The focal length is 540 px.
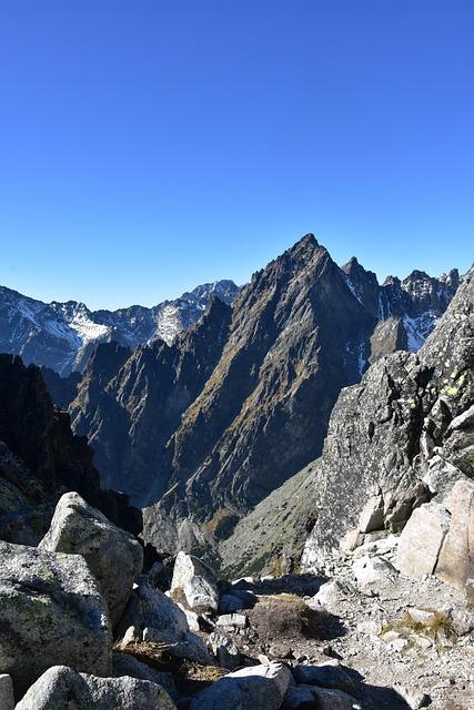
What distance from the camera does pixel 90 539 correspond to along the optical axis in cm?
1509

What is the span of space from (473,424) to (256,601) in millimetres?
17759

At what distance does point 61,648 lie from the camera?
32.2ft

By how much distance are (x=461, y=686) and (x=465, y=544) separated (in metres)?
6.65

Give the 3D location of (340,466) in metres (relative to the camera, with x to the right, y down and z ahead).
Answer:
(7.99, 8.63, 41.91)

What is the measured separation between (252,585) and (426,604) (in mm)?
10189

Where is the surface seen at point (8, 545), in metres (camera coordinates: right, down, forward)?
(-5.14, 4.28, 12.17)

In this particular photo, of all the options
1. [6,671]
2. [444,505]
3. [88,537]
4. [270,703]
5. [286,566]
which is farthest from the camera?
[286,566]

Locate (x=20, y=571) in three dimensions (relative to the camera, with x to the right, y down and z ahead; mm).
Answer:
(-4443, 4454, 11117)

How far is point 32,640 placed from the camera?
9.71m

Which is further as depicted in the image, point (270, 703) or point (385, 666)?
point (385, 666)

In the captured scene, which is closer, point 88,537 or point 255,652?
point 88,537

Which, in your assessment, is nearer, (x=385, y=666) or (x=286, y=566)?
(x=385, y=666)

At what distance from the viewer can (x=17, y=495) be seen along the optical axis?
135 ft

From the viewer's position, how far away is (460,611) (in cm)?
2048

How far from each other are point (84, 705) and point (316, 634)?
15.2m

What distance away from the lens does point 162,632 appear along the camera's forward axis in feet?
48.4

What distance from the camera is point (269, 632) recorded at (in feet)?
68.5

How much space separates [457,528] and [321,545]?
59.7 feet

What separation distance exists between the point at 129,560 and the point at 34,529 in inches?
559

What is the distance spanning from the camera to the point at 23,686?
9484 millimetres

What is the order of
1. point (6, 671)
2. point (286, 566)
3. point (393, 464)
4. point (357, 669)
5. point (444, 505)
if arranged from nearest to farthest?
point (6, 671)
point (357, 669)
point (444, 505)
point (393, 464)
point (286, 566)

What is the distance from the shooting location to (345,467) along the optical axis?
4125 cm
